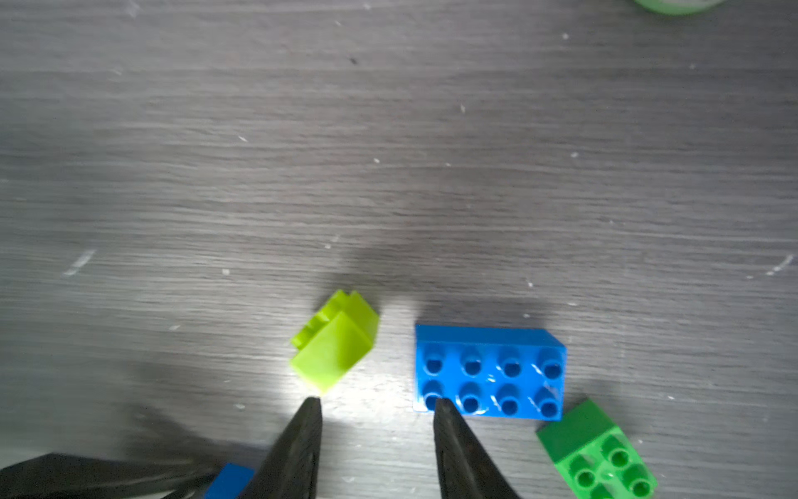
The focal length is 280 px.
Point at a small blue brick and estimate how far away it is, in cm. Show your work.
Pixel: (494, 369)
Endpoints: (416, 370), (564, 375)
Span in pixels = √((564 - 416)² + (375 - 370)²) = 148 px
Actual span ≈ 6.1 cm
Depth = focal length × actual span / span in pixels = 280 × 6.1 / 148 = 11.5 cm
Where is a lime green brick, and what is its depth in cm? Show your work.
Pixel: (336, 337)
Endpoints: (311, 318), (357, 361)
Span in pixels = √((357 - 311)² + (361 - 318)²) = 63 px
Actual span ≈ 2.6 cm
Depth = focal length × actual span / span in pixels = 280 × 2.6 / 63 = 11.6 cm
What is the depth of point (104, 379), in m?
0.16
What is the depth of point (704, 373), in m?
0.13
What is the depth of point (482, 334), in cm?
12.7
